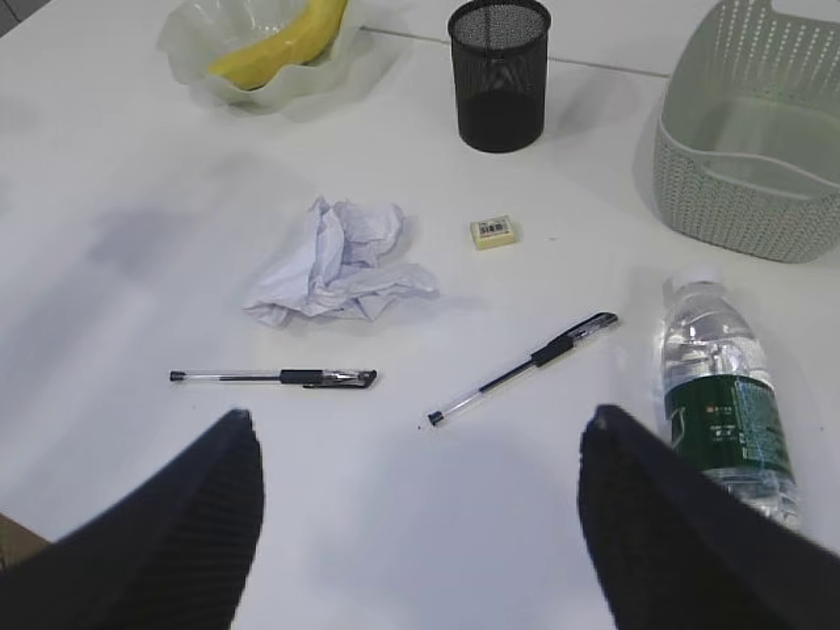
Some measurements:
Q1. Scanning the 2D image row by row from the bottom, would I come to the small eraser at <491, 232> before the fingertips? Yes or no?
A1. No.

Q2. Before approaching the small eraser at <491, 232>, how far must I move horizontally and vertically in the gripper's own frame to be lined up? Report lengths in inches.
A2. To line the gripper up with the small eraser at <491, 232> in its own frame, it should move 2.6 inches to the right and 3.8 inches down.

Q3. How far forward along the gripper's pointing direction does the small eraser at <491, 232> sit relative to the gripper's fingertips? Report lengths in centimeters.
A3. Still 38.3 centimeters.

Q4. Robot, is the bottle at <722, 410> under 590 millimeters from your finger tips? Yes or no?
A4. yes

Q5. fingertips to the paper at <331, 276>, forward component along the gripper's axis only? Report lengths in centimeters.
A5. 31.7 centimeters from the fingertips.

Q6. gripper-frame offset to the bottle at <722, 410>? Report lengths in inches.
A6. Using the gripper's own axes, the move from the fingertips to the bottle at <722, 410> is 6.6 inches to the right, 5.2 inches down and 7.4 inches forward.

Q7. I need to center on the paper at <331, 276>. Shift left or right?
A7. The answer is left.

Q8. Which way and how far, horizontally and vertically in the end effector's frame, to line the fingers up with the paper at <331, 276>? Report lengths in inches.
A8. Aligning the claw with the paper at <331, 276> in the gripper's frame takes 2.2 inches to the left and 4.1 inches down.

